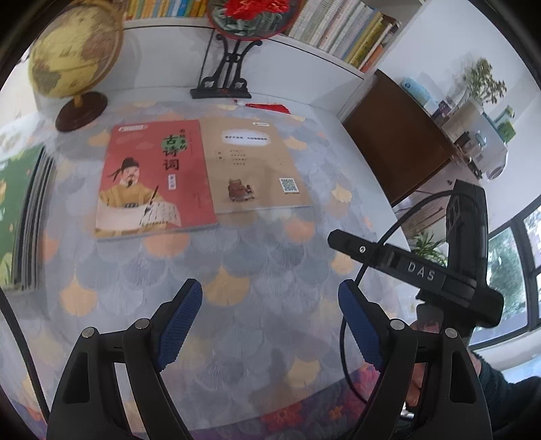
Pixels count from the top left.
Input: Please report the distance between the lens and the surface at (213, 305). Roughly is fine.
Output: around 22 cm
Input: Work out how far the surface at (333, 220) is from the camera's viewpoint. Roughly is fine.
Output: around 35 cm
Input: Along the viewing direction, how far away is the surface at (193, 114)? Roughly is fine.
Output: around 36 cm
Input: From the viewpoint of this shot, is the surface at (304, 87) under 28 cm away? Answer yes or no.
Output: no
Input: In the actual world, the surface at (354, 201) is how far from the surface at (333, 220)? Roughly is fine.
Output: around 9 cm
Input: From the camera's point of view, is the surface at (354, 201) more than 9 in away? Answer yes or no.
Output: yes
